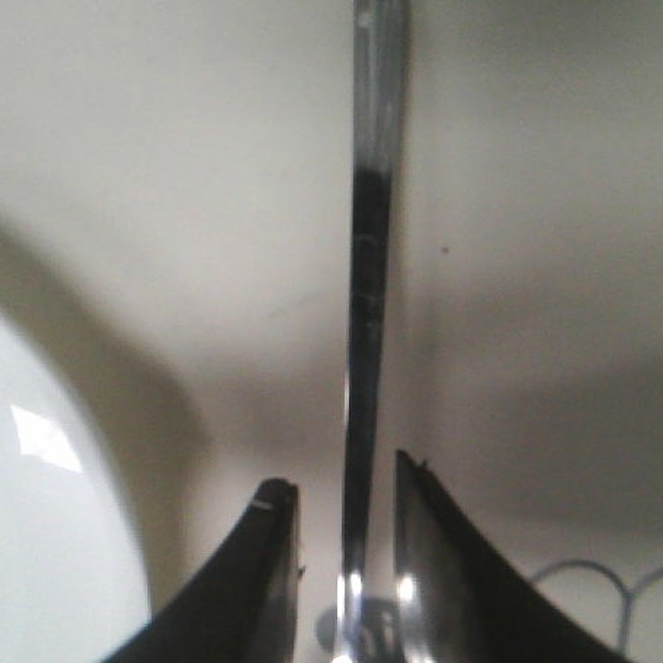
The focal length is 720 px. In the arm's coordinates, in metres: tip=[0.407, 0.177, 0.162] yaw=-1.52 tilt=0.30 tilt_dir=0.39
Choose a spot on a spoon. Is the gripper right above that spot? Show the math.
Spoon: at (376, 73)
Going straight down, the gripper lands at: (371, 471)
Gap right in the image ≈ 0.003 m
Gap up in the image ≈ 0.079 m
Image right, in the arm's axes = (cos(yaw), sin(yaw)) = (cos(-1.52), sin(-1.52)) = (0.051, -0.999)
Image up, in the arm's axes = (-sin(yaw), cos(yaw)) = (0.999, 0.051)
Move = gap right * image right + gap up * image up = 0.003 * (0.051, -0.999) + 0.079 * (0.999, 0.051) = (0.079, 0.001) m
Goal = tip + move = (0.407, 0.177) + (0.079, 0.001) = (0.486, 0.178) m
Length of the move = sqrt(0.079^2 + 0.001^2) = 0.079 m
Lined up (within 0.02 m)? 0.079 >= 0.02, so no
